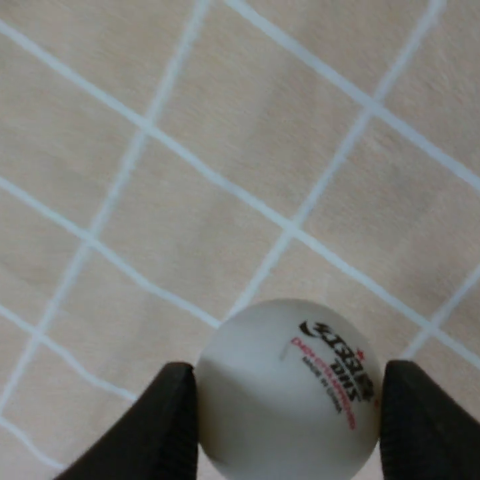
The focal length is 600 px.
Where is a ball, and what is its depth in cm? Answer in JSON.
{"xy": [289, 372], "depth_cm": 10.6}
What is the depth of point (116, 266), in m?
0.183
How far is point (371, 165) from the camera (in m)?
0.162
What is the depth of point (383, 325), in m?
0.177
